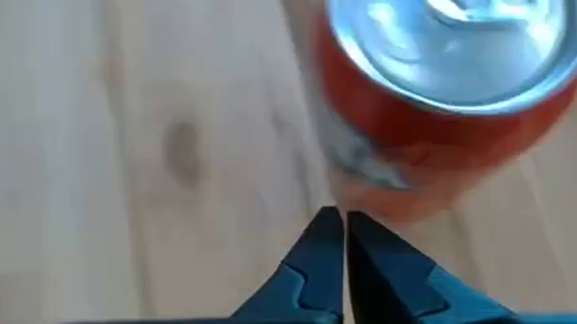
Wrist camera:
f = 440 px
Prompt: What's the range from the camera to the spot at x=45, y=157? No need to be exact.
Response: 9 in

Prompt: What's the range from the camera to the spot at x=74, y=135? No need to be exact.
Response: 9 in

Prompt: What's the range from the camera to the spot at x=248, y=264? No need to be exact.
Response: 8 in

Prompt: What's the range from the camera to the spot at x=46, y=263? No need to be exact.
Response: 8 in

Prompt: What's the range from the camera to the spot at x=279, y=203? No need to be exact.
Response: 8 in

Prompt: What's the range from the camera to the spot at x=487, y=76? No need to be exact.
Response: 4 in

